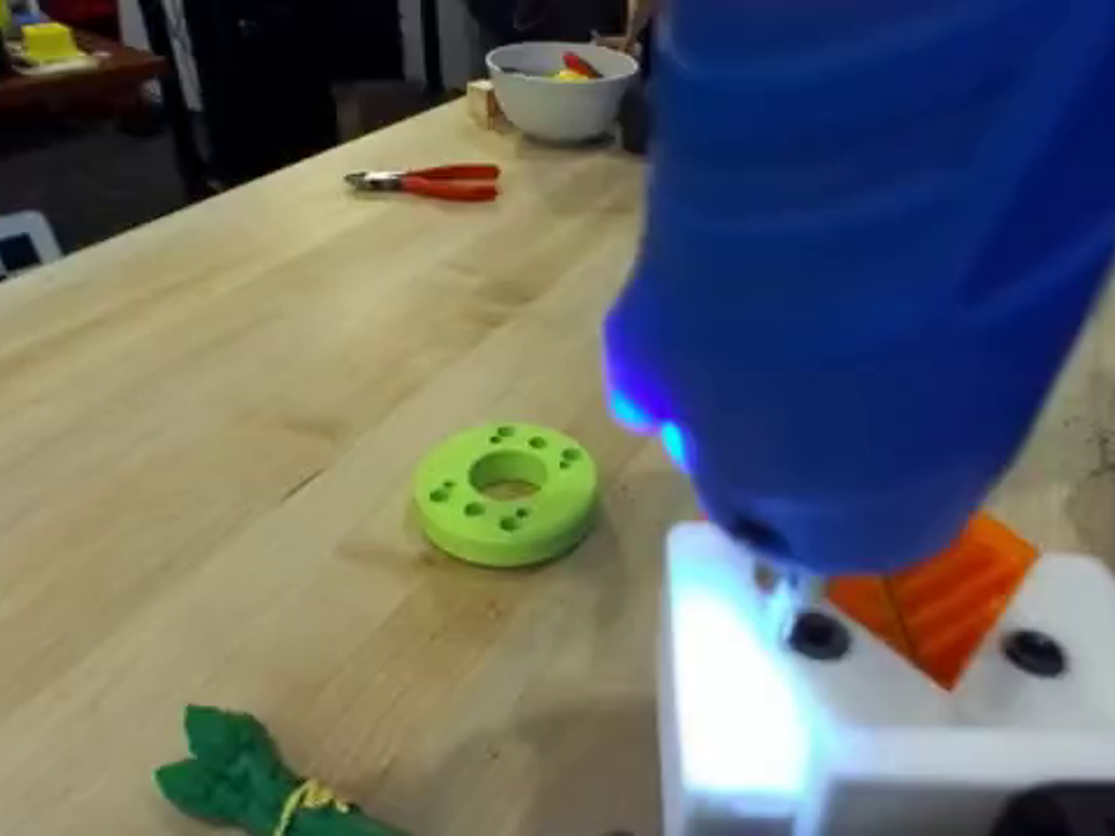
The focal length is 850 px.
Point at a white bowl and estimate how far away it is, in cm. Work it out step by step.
Location: (565, 112)
Endpoints: (495, 91), (623, 91)
Size in pixels = 623 - 495 = 128 px
Actual size ~ 12.4 cm
Depth = focal length * actual size / size in pixels = 850 * 12.4 / 128 = 82.3 cm
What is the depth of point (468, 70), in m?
2.66
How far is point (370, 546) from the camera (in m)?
0.40
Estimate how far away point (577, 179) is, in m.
0.79
